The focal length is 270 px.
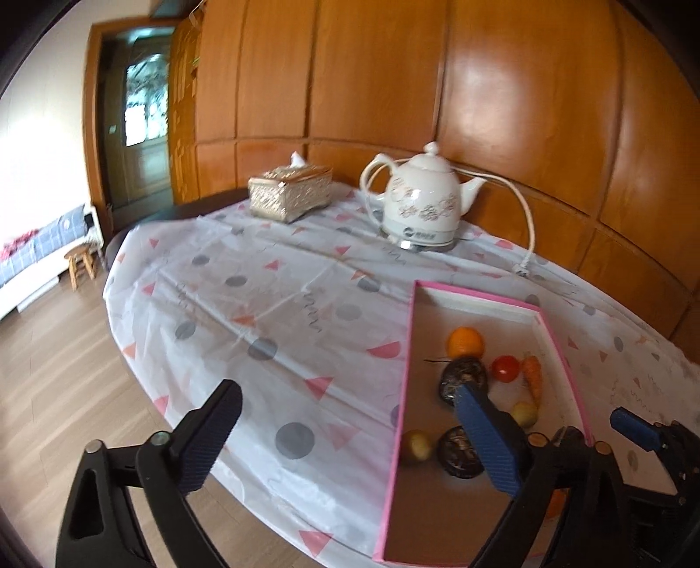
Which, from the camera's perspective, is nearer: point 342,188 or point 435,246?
point 435,246

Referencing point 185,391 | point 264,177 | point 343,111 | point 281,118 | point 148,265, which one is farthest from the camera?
point 281,118

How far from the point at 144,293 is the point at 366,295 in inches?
12.38

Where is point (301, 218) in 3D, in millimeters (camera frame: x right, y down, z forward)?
(-98, -180, 540)

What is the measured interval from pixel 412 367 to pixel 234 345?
0.173 m

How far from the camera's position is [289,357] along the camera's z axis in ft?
0.798

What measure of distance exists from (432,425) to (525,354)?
0.530ft

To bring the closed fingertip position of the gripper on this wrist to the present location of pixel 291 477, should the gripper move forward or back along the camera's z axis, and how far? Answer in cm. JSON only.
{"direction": "forward", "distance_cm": 3.0}

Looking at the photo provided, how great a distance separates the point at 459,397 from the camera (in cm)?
10.0

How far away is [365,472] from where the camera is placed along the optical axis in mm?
163

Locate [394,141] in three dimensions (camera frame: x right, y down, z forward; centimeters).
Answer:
(10.8, -37.5, 53.4)

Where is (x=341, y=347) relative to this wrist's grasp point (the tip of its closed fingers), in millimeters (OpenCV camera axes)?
(-6, 8, 131)

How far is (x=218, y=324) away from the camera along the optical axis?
0.269 meters

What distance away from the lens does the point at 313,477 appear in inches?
6.28

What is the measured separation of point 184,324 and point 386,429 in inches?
9.37

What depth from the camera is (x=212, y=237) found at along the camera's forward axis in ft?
1.489

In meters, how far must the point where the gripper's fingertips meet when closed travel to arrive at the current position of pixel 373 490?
0.098

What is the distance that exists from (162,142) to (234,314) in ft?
13.460

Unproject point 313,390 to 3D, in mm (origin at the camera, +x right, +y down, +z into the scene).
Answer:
(-28, 72, 217)

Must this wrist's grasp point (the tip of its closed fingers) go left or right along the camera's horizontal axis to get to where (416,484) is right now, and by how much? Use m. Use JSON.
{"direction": "right", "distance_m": 0.048}

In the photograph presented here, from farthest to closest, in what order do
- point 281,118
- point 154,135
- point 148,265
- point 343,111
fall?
point 154,135 > point 281,118 > point 343,111 > point 148,265

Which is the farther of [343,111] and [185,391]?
[343,111]

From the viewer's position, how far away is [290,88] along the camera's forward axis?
58.5 centimetres

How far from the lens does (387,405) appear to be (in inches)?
8.29

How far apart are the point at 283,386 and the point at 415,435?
116 millimetres

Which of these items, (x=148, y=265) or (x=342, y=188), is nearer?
(x=148, y=265)

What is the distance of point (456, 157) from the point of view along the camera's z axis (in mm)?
473
